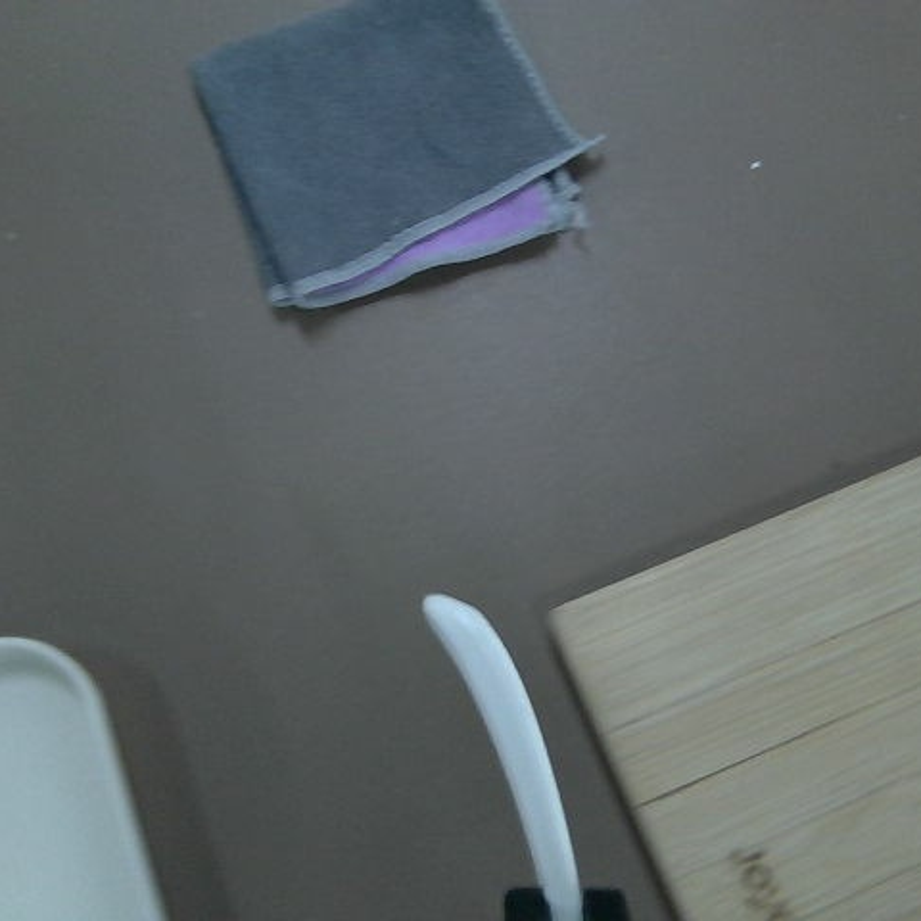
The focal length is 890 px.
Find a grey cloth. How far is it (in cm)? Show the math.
Position in the image: (375, 119)
Endpoints: (236, 190), (540, 84)
Size in pixels = √((540 − 236)² + (190 − 84)²) = 322 px
True size ≈ 12.5 cm
Depth = focal length × true size / size in pixels = 890 × 12.5 / 322 = 34.5 cm
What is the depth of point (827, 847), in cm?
26.1
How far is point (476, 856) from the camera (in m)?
0.275
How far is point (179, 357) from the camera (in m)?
0.330
